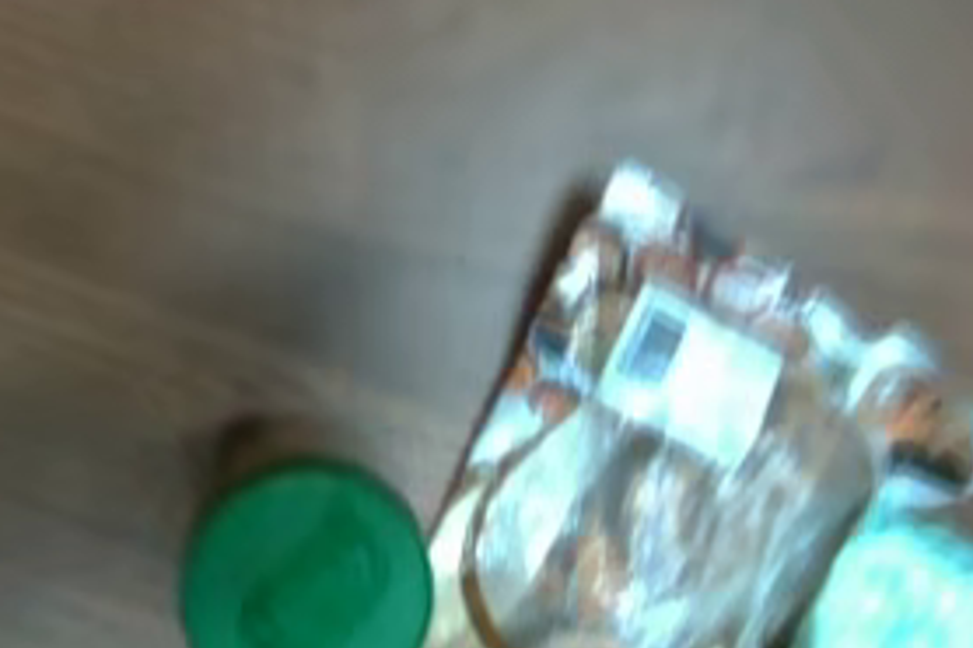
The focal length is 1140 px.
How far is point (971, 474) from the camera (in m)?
0.373
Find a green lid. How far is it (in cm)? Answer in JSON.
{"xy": [309, 569], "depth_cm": 29.1}
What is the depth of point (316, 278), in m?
0.371
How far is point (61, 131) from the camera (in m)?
0.363
